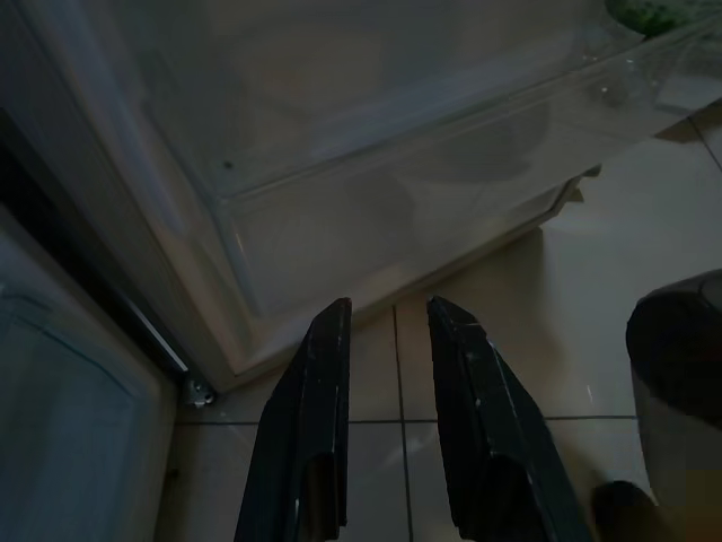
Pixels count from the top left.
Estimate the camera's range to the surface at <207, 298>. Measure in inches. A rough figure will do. 14 in.
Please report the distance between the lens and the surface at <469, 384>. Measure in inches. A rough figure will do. 3 in.
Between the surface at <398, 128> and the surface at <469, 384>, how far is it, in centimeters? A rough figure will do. 25 cm.
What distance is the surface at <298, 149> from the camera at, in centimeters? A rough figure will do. 27 cm.
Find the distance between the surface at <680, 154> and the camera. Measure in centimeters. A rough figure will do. 85 cm.
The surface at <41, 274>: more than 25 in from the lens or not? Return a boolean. False
